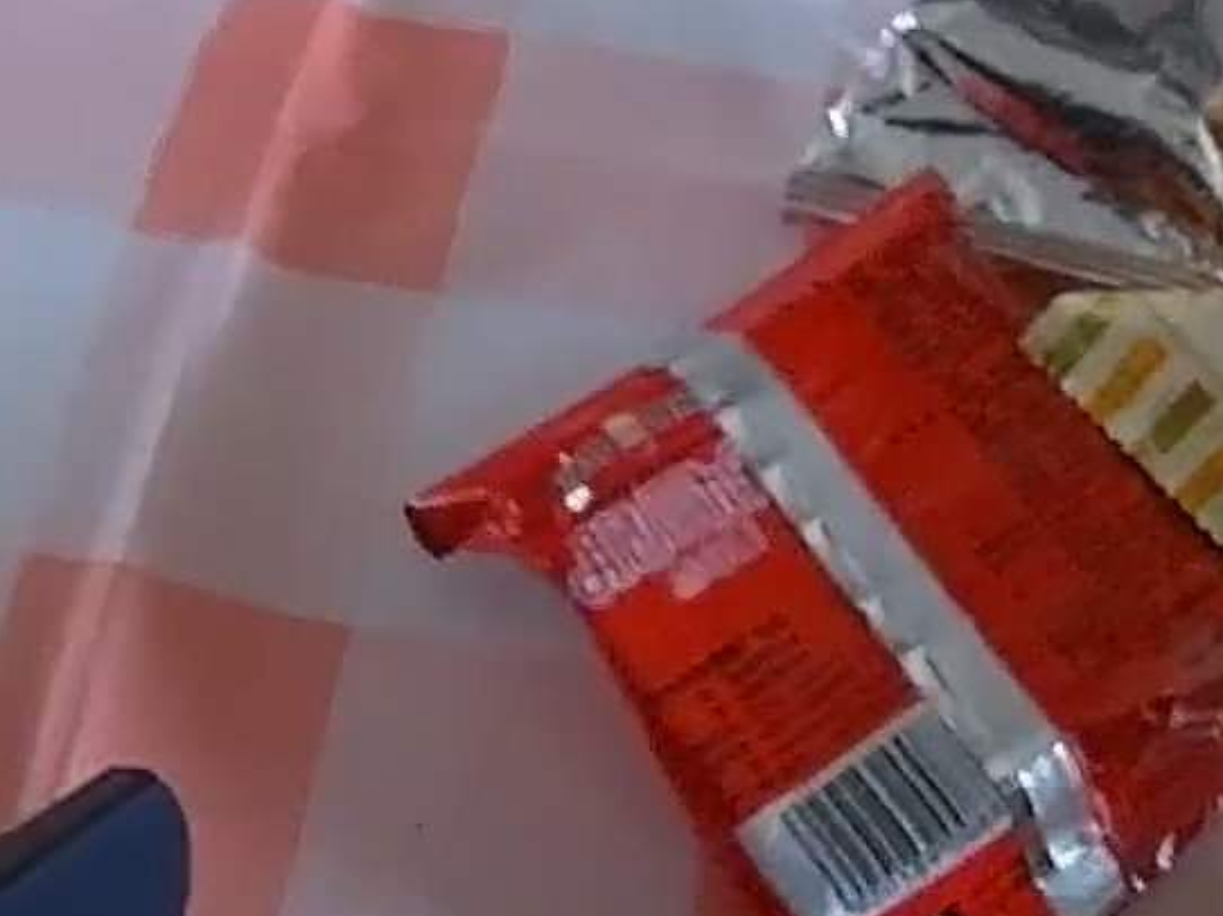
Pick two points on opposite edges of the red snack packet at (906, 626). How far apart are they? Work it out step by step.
Physical span ~ 9.5 cm
Edges: (700, 344), (1114, 910)
Apparent span = sqrt((1114 - 700)**2 + (910 - 344)**2) = 701 px
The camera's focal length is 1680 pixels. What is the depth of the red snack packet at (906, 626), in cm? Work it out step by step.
Depth = focal length * physical span / apparent span = 1680 * 9.5 / 701 = 22.8 cm
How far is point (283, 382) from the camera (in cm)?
24.8
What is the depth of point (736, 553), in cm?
21.5
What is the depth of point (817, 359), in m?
0.228
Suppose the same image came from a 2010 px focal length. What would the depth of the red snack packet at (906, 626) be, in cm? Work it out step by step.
Depth = focal length * physical span / apparent span = 2010 * 9.5 / 701 = 27.2 cm
